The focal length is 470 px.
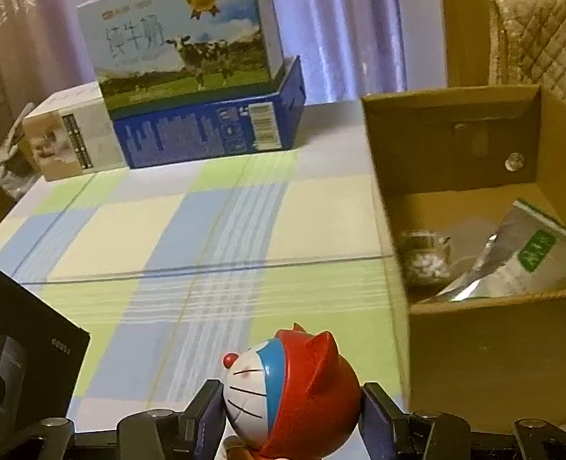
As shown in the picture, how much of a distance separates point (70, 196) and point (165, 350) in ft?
1.459

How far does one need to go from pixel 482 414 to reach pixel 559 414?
0.201 ft

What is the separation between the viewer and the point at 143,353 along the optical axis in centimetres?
42.9

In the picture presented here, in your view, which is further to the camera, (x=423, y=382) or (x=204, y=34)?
(x=204, y=34)

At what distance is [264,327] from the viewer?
16.96 inches

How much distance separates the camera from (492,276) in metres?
0.326

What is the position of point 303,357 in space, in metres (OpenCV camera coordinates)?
(0.005, 0.034, 0.126)

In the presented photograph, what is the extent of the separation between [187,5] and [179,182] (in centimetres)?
26.3

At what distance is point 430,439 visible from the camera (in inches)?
3.22

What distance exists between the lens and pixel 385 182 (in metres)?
0.558

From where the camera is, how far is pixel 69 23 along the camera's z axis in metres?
1.623

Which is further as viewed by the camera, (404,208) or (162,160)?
(162,160)

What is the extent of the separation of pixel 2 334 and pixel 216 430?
0.135 m

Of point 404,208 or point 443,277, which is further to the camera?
point 404,208

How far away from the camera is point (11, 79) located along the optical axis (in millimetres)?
1764

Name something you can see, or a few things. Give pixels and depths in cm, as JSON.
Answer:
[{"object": "silver pouch", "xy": [517, 252], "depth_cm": 34.0}, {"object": "small jar", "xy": [424, 252], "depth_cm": 42.4}]

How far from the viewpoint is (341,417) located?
12.3cm

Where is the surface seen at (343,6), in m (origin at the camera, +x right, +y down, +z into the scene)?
(0.199, -0.757, 1.490)
